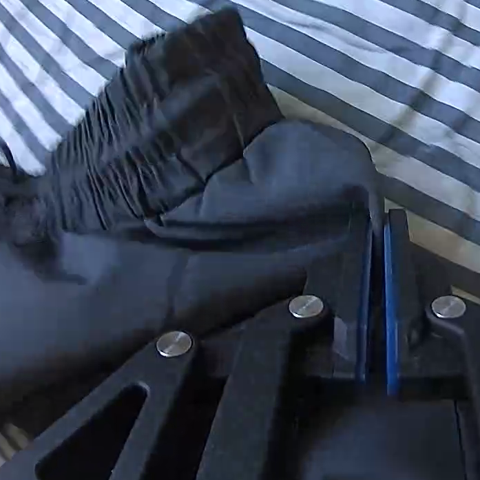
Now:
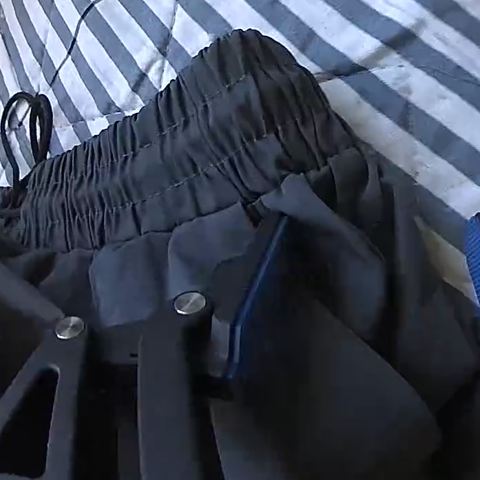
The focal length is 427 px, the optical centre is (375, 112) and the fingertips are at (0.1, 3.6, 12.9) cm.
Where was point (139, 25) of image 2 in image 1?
[49, 28]
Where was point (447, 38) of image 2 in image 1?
out of view
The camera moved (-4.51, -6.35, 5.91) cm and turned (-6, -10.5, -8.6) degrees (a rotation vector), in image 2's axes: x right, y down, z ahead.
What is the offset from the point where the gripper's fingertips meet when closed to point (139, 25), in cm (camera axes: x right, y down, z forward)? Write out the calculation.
Match in image 1: (49, 28)
Lens distortion: too large to triangulate
Estimated depth ≈ 17.1 cm
Right of the camera ≈ -10.8 cm
Down from the camera ≈ -4.0 cm
Offset = (right, down, depth) - fingertips = (-10.8, -4.0, 17.1) - (0.1, 3.6, 12.9) = (-10.9, -7.6, 4.2) cm
Between the fingers? no
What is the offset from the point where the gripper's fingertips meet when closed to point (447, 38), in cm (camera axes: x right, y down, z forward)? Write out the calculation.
Match in image 1: out of view, so can't triangulate
Estimated depth ≈ 14.7 cm
Right of the camera = (x - centre x) · depth / focal length = (447 - 375) · 14.7 / 427 = 2.5 cm
Down from the camera = (y - centre y) · depth / focal length = (38 - 112) · 14.7 / 427 = -2.5 cm
Offset = (right, down, depth) - fingertips = (2.5, -2.5, 14.7) - (0.1, 3.6, 12.9) = (2.4, -6.1, 1.8) cm
Between the fingers? no
